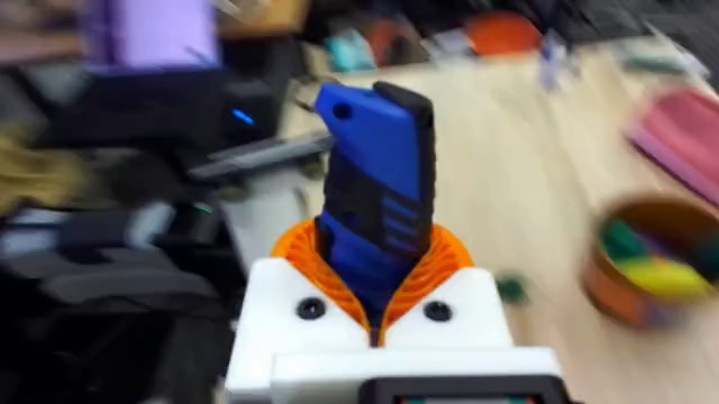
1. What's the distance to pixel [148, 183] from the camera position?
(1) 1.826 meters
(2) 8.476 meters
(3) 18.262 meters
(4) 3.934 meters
1
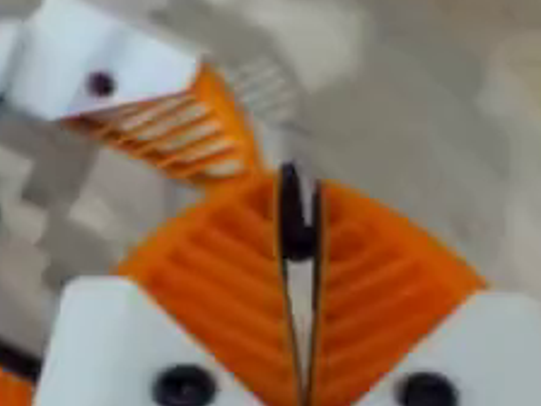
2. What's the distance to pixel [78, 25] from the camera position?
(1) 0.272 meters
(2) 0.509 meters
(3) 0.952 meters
1
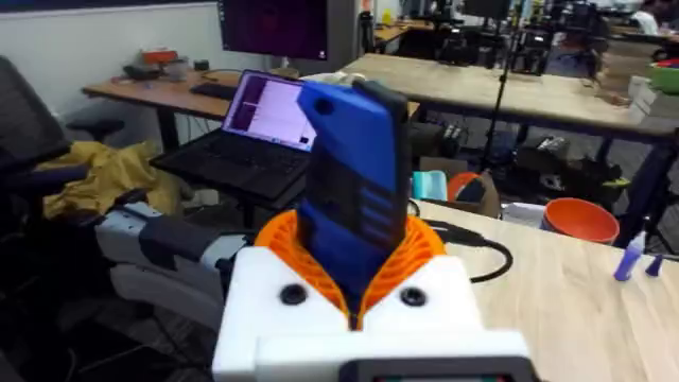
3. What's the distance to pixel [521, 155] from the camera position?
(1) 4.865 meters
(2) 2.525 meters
2
